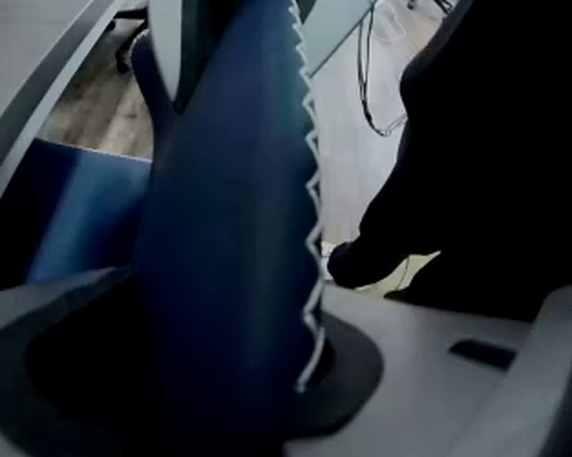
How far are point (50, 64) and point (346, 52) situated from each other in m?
1.612

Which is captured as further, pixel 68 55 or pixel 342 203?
pixel 342 203

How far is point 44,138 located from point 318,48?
1.082 meters

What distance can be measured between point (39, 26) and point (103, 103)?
0.952 metres

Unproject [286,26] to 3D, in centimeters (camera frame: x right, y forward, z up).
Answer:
(0.6, 9.5, 7.9)

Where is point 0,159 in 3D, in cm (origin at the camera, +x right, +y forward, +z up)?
(-15.6, 9.7, 2.7)

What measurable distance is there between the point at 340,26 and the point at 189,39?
0.066 meters

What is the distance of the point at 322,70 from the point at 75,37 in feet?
4.426

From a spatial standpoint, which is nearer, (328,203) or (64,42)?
(64,42)

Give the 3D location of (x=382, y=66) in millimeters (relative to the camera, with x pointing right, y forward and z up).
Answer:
(599, 1428, 836)

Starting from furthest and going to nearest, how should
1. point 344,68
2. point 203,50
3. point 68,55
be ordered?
1. point 344,68
2. point 68,55
3. point 203,50

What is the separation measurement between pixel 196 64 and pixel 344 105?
4.130 ft

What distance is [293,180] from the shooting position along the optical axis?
8.0cm

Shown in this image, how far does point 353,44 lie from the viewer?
1.436 meters

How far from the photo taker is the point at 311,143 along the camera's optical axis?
3.32 inches

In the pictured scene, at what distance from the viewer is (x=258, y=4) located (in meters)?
0.097

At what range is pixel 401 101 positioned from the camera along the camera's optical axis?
4.463 ft

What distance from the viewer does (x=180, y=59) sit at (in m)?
0.096

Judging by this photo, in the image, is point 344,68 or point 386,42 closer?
point 344,68

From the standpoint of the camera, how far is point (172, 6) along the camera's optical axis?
8.0 centimetres

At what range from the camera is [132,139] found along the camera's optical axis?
2.741 ft

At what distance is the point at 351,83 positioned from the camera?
4.255ft

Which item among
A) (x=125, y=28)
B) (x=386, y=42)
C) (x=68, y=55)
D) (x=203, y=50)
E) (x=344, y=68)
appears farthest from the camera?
(x=386, y=42)
